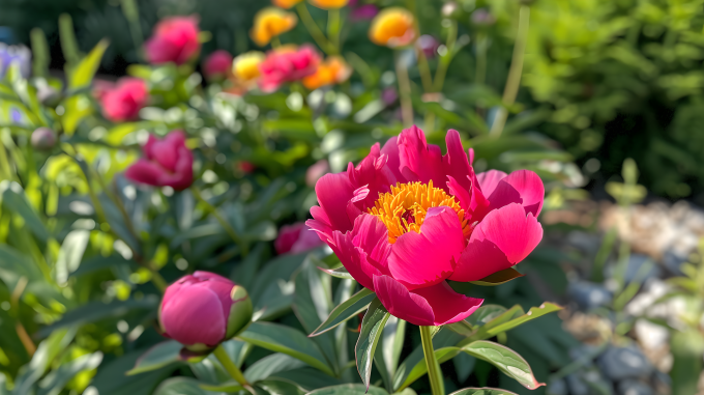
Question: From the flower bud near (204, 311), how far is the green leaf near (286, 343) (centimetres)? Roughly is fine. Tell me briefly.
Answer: Best guess: 7cm.

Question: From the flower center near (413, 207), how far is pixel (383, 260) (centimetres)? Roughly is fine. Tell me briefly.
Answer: Best guess: 4cm.

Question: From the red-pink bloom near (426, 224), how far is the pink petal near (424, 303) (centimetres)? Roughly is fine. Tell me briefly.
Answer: Best guess: 3cm.

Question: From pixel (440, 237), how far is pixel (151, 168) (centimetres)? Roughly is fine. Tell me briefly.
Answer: Best guess: 38cm.

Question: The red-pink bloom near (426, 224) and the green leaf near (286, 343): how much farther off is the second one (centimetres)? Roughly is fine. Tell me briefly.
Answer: 11cm, approximately.

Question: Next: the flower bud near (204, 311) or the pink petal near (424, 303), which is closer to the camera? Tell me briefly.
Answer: Should be the pink petal.

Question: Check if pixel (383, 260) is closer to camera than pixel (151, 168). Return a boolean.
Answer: true

